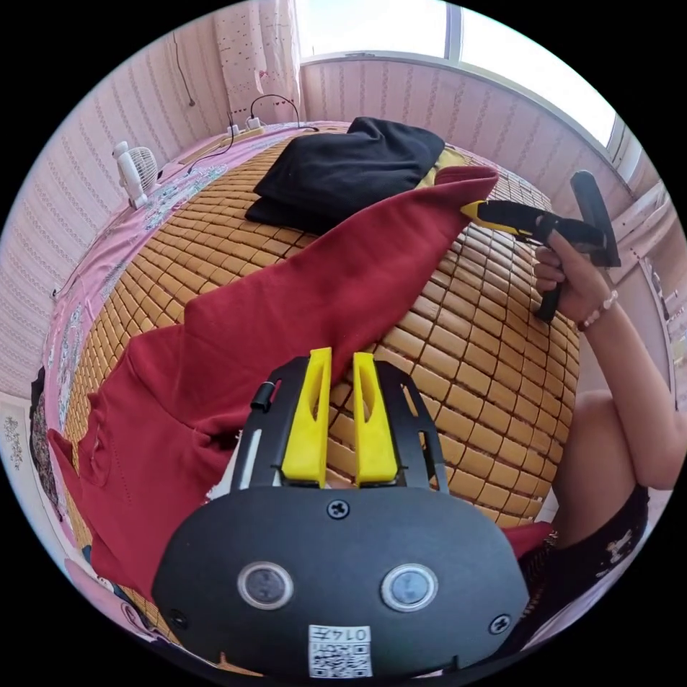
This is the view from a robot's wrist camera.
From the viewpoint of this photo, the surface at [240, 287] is 0.20 metres away.
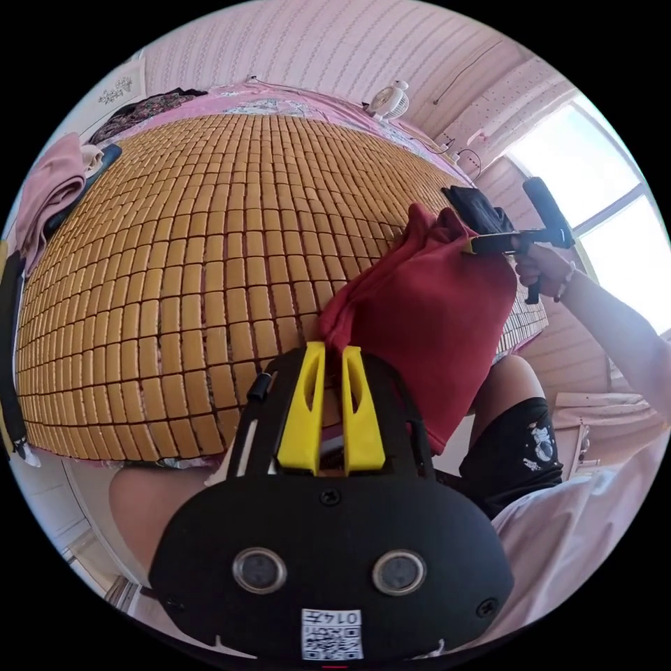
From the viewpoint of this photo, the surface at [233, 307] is 0.19 metres away.
